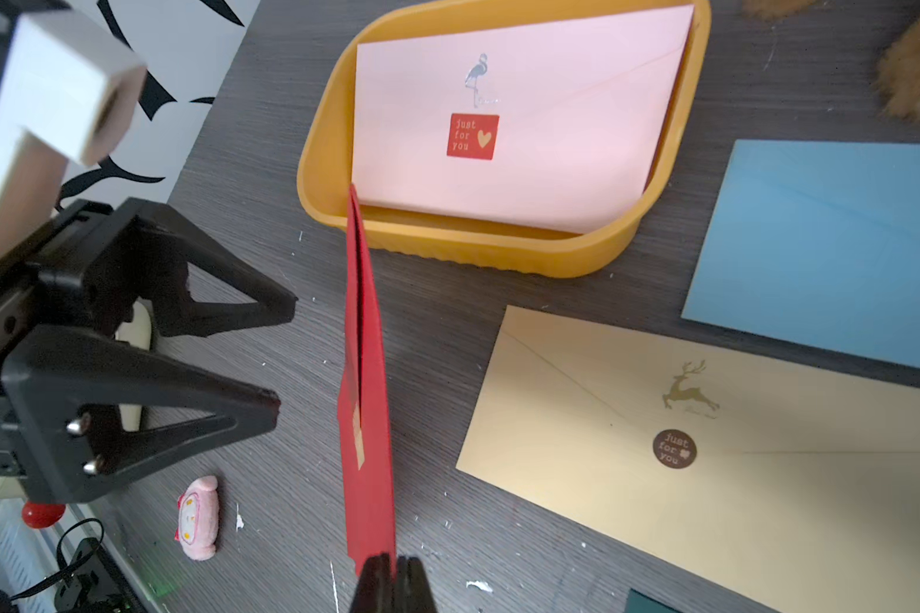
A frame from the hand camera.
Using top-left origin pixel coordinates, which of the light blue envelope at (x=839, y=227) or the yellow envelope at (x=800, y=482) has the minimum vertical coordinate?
the light blue envelope
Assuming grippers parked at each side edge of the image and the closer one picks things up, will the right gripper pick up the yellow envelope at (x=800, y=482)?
yes
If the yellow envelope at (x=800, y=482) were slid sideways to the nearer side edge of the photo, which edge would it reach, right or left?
right
